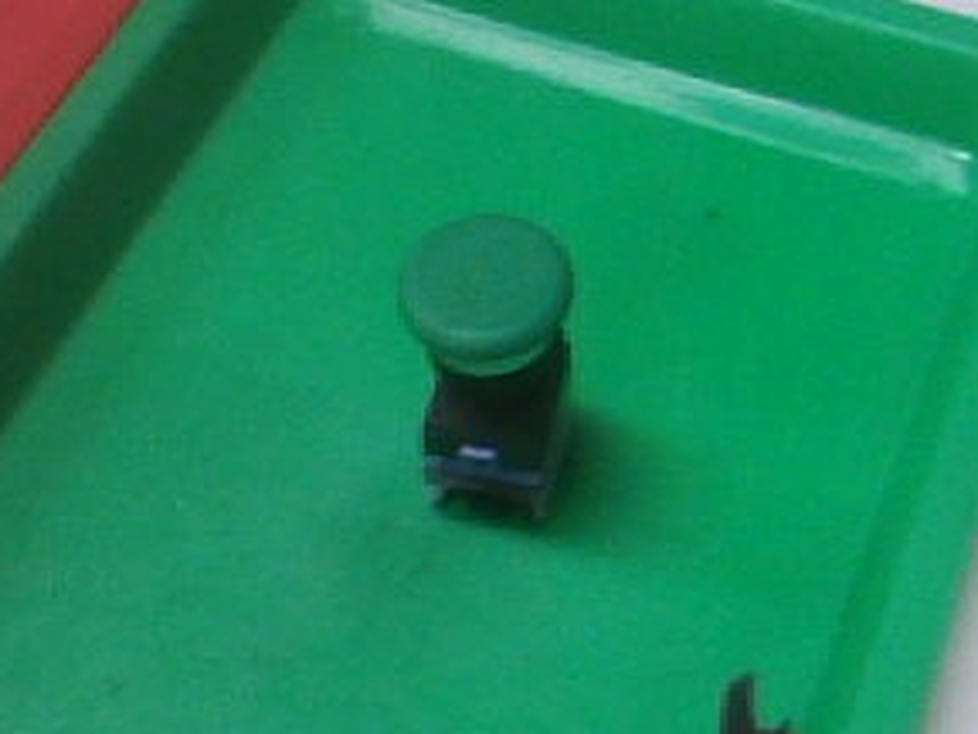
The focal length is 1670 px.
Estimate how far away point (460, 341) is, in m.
0.35
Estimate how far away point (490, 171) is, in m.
0.47
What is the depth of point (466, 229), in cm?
36.1
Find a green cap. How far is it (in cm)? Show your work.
Position in the image: (483, 283)
Edges: (402, 295), (572, 295)
Apparent span = 572 - 402 = 170 px
Actual span ~ 3.6 cm
Depth = focal length * actual span / apparent span = 1670 * 3.6 / 170 = 35.4 cm
